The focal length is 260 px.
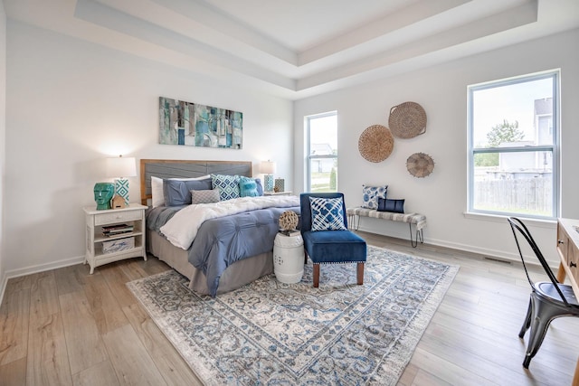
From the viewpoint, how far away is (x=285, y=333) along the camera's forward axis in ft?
5.89

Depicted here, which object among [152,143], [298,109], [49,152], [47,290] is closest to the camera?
[47,290]

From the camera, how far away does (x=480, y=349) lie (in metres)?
1.65

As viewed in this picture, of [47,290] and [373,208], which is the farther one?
[373,208]

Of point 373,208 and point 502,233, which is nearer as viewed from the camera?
point 502,233

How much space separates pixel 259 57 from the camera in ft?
12.6

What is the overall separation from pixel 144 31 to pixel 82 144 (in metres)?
1.54

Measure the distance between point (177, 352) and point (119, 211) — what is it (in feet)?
6.63

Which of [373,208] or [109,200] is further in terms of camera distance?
[373,208]

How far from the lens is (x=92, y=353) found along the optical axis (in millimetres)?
1596

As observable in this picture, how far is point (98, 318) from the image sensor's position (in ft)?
6.47

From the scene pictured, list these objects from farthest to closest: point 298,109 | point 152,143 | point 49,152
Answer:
point 298,109
point 152,143
point 49,152

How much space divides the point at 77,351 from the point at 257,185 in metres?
3.00

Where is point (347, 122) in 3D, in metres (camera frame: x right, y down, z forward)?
(1.10, -1.33, 4.84)

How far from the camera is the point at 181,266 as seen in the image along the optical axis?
8.70 ft

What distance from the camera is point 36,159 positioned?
2.83 metres

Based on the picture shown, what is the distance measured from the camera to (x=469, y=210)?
3.64 meters

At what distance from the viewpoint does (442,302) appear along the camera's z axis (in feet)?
7.29

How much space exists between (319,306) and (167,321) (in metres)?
1.18

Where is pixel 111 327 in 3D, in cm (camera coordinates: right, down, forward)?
(-129, 98, 186)

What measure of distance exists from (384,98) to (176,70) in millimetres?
3338

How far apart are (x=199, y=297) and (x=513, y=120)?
424 cm

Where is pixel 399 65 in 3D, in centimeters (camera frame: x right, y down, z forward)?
(161, -187, 374)
